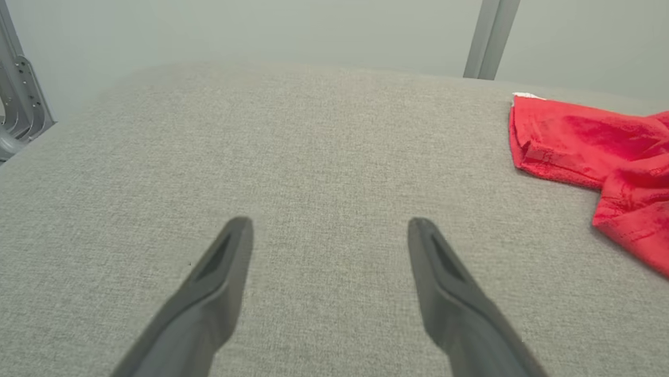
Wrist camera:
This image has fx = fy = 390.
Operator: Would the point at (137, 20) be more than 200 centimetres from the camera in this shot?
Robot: No
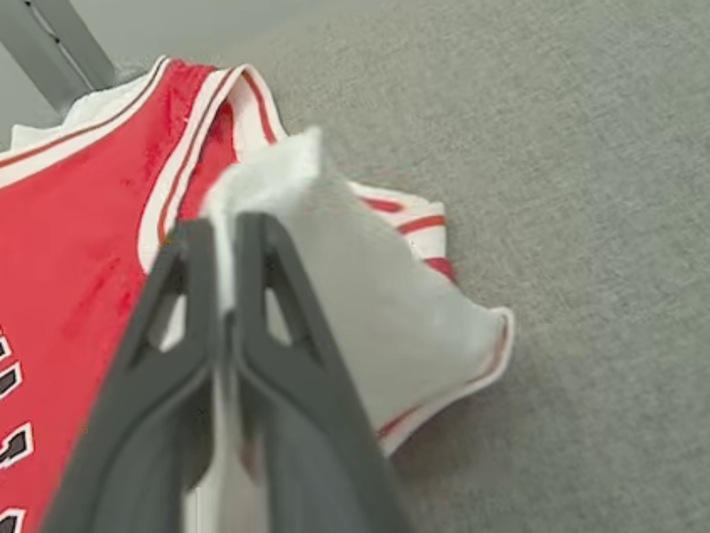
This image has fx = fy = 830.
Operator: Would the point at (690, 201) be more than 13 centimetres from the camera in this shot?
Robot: Yes
